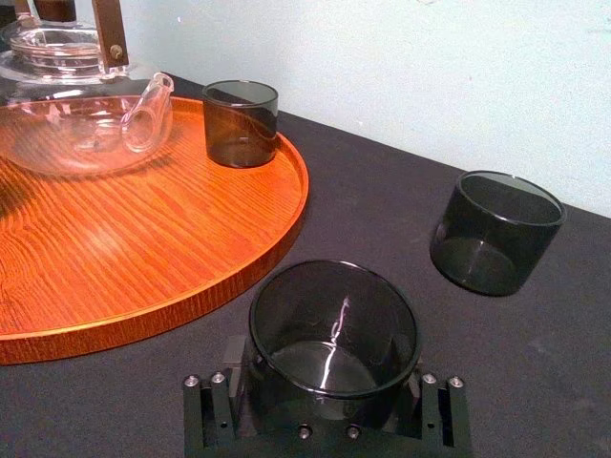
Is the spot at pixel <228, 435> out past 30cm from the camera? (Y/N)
N

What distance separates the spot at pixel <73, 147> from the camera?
~28cm

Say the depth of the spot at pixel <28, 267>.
~22cm

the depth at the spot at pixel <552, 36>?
~32cm

